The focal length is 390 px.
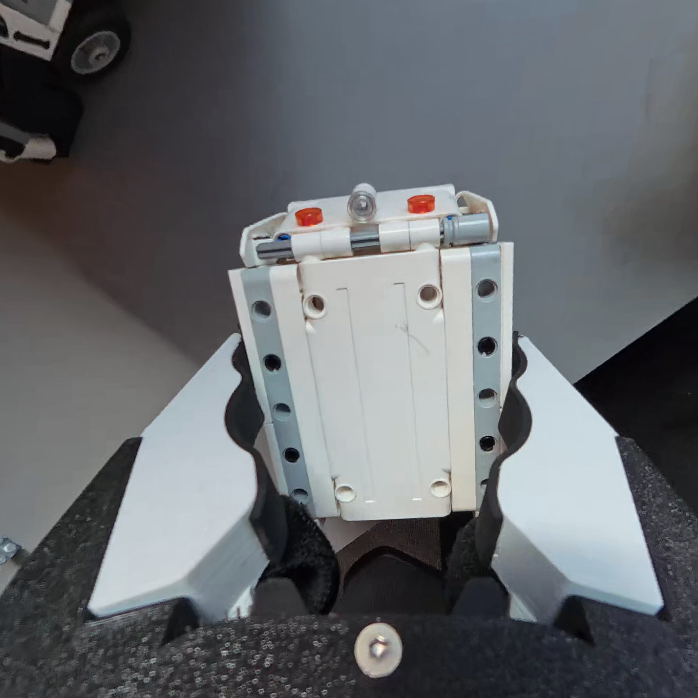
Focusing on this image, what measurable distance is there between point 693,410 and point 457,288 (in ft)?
0.732

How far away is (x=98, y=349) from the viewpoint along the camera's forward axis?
20.0 cm

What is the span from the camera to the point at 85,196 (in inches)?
6.87

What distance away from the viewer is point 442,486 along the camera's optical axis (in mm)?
128

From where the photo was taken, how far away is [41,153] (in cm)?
14.6

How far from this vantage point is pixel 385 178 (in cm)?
17.2

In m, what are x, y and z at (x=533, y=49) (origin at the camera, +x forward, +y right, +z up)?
(0.155, 0.073, 0.115)

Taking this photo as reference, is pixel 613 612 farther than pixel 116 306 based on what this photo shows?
No

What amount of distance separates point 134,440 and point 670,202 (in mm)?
233

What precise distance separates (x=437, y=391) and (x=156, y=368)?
0.150 meters

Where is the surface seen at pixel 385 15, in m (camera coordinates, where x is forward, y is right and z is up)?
(0.152, 0.015, 0.120)

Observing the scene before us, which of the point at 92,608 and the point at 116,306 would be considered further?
the point at 116,306

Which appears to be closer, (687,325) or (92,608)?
(92,608)

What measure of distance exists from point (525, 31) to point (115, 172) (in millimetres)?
168

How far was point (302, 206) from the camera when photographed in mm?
131

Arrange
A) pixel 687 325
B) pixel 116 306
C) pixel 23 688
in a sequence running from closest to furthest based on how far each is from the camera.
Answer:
pixel 23 688 < pixel 116 306 < pixel 687 325

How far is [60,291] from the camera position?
18.9 cm

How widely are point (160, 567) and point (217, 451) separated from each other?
1.02 inches

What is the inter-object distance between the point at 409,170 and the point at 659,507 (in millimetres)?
151

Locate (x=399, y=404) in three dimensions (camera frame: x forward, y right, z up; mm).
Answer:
(120, 17, -18)

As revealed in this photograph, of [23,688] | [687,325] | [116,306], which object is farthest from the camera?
[687,325]

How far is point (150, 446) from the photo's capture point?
0.291ft

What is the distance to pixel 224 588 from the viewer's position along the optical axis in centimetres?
6.4
